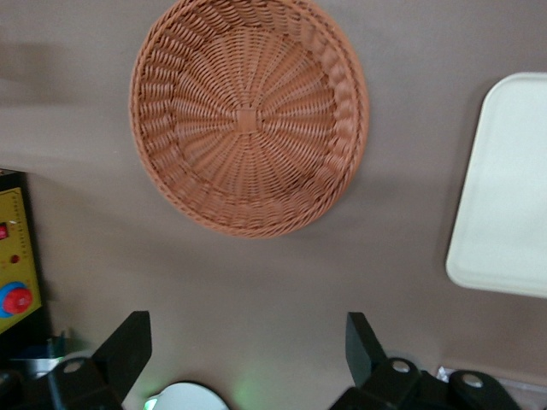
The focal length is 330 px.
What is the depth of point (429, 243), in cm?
44.6
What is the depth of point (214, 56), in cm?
41.2
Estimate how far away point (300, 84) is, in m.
0.402
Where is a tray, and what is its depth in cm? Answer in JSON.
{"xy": [503, 196], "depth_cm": 40.8}
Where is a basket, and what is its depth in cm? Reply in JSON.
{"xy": [248, 115], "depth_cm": 42.5}
